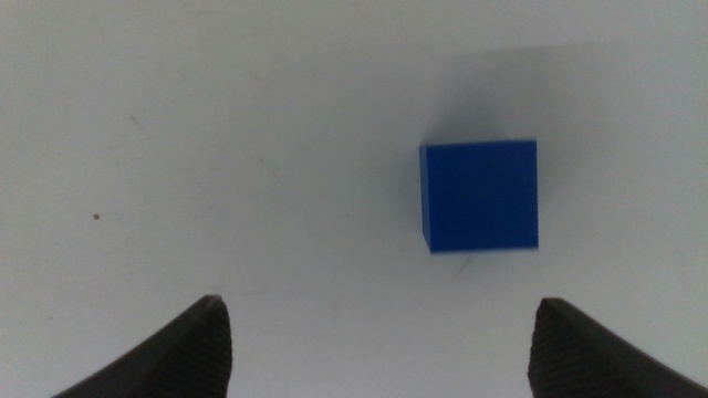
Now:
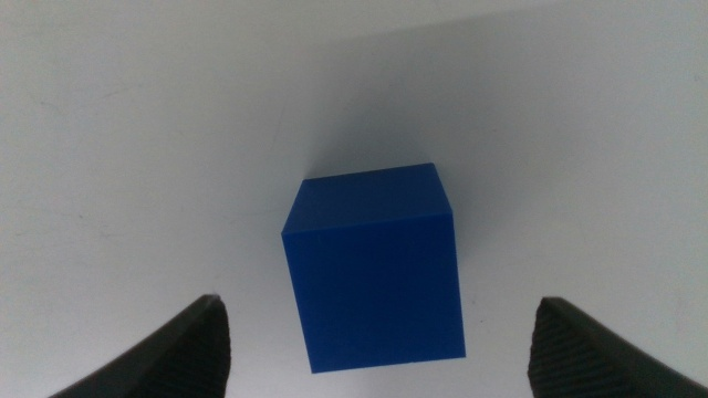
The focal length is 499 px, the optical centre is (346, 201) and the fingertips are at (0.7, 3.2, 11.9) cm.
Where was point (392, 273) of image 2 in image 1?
[493, 183]
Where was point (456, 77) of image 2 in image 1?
[527, 85]
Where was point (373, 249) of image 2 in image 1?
[482, 164]
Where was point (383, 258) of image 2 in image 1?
[488, 171]
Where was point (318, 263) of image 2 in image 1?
[445, 170]
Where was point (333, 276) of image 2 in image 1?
[454, 181]
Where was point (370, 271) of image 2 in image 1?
[479, 180]
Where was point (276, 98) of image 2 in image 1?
[408, 89]
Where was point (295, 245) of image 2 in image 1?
[433, 156]
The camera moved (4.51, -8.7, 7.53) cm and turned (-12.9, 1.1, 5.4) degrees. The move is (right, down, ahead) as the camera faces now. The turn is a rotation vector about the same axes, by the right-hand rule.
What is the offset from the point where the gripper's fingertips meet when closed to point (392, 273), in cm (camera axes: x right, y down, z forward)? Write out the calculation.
In image 1: (493, 183)
Lens distortion: small
Corrected for the turn = (493, 183) rotated by (12.9, -1.1, -5.4) degrees = (480, 54)
Parallax in y = 54 - 273 = -219 px
Pixels from centre = 54 - 201 = -147 px
Depth = (focal length * move down - pixels from centre * move ahead) / parallax = (499 * (-8.7) - (-147) * 7.53) / (-219) = (-4341.3 - (-1106.91)) / (-219) = -3234.39 / (-219) = 14.8 cm
Right of the camera = (x - centre x) * depth / focal length = (392 - 346) * 14.8 / 499 = 1.4 cm
Down from the camera = (y - centre y) * depth / focal length = (273 - 201) * 14.8 / 499 = 2.1 cm
From the fingertips = (right, down, depth) - fingertips = (1.4, 2.1, 14.8) - (0.7, 3.2, 11.9) = (0.7, -1.1, 2.9) cm
Between the fingers? no
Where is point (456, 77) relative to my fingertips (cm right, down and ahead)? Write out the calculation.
In image 1: (527, 85)
Lens distortion: small
Corrected for the turn = (527, 85) rotated by (12.9, -1.1, -5.4) degrees = (513, -59)
Parallax in y = -59 - 77 = -136 px
Pixels from centre = -59 - 201 = -260 px
Depth = (focal length * move down - pixels from centre * move ahead) / parallax = (499 * (-8.7) - (-260) * 7.53) / (-136) = (-4341.3 - (-1957.8)) / (-136) = -2383.5 / (-136) = 17.5 cm
Right of the camera = (x - centre x) * depth / focal length = (456 - 346) * 17.5 / 499 = 3.9 cm
Down from the camera = (y - centre y) * depth / focal length = (77 - 201) * 17.5 / 499 = -4.3 cm
From the fingertips = (right, down, depth) - fingertips = (3.9, -4.3, 17.5) - (0.7, 3.2, 11.9) = (3.2, -7.5, 5.6) cm
Between the fingers? no
